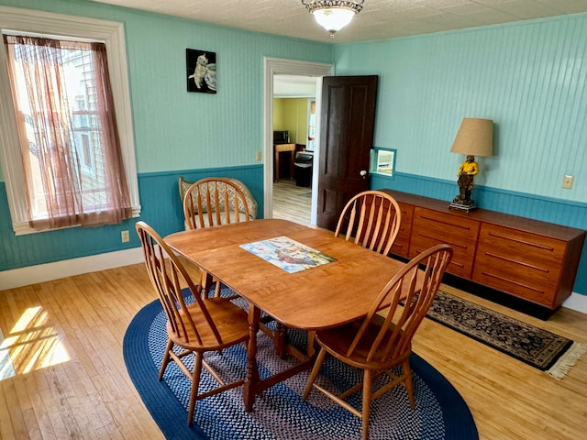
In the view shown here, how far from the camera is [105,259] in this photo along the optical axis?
12.1 feet

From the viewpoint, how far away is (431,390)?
2.24m

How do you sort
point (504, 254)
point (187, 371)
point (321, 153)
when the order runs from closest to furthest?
point (187, 371), point (504, 254), point (321, 153)

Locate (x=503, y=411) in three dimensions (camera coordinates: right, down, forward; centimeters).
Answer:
(113, 103, 211)

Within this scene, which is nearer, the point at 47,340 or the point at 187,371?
the point at 187,371

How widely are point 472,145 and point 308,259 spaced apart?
208 cm

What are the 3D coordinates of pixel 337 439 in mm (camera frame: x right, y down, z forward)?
(212, 1046, 1869)

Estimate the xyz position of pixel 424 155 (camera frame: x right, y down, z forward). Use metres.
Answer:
(1.38, -0.68, 4.16)

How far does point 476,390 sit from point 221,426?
4.76 ft

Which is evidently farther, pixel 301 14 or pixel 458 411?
pixel 301 14

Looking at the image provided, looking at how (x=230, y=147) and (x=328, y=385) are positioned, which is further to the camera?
(x=230, y=147)

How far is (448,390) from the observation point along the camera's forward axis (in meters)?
2.25

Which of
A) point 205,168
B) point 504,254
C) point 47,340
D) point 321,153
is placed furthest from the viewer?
point 321,153

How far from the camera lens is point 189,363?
237 cm

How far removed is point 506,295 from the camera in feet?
10.6

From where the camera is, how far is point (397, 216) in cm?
247

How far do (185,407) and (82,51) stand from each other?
9.46 feet

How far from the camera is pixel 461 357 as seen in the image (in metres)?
2.57

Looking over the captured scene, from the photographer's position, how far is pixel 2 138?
298cm

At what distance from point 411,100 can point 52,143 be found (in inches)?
135

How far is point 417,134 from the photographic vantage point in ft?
13.7

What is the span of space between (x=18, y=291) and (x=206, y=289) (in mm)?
1703

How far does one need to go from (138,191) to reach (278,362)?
2.22m
